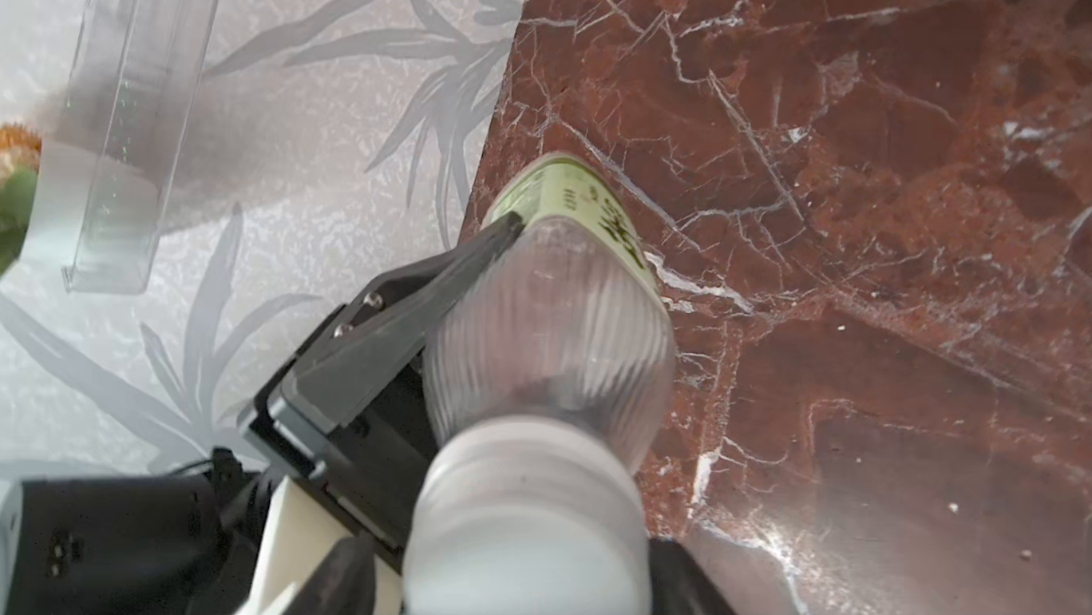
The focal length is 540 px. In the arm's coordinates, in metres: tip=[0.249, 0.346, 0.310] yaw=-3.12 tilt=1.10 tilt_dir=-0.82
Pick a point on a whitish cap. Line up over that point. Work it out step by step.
Whitish cap: pixel (524, 593)
Where the gripper would land: (506, 560)
Gap right in the image ≈ 0.016 m
Gap up in the image ≈ 0.001 m
Image right, in the arm's axes = (cos(yaw), sin(yaw)) = (cos(-3.12), sin(-3.12)) = (-1.000, -0.022)
Image up, in the arm's axes = (-sin(yaw), cos(yaw)) = (0.022, -1.000)
Move = gap right × image right + gap up × image up = 0.016 × (-1.000, -0.022) + 0.001 × (0.022, -1.000) = (-0.016, -0.001) m
Goal = tip + move = (0.249, 0.346) + (-0.016, -0.001) = (0.233, 0.345) m
Length of the move = √((-0.016)² + (-0.001)²) = 0.016 m
Lined up before moving (within 0.02 m)? 0.016 < 0.02, so yes
